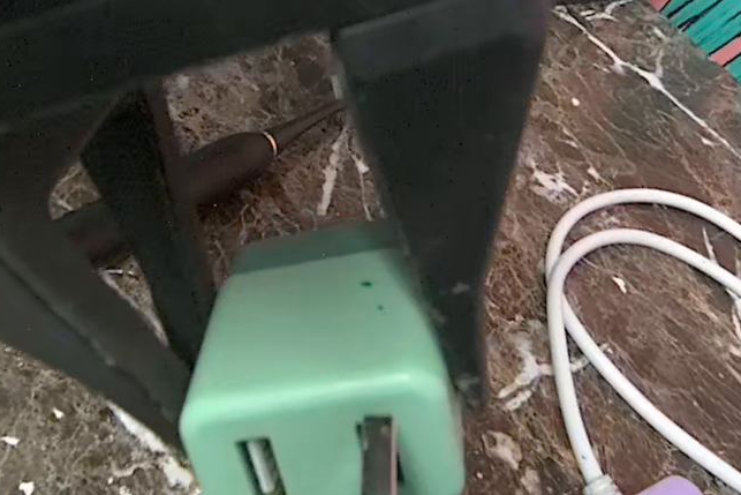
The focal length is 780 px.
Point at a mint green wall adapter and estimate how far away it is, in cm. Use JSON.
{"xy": [317, 358], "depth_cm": 11.6}
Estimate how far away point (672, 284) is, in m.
0.405
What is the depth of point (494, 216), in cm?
9.2
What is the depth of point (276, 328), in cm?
12.3
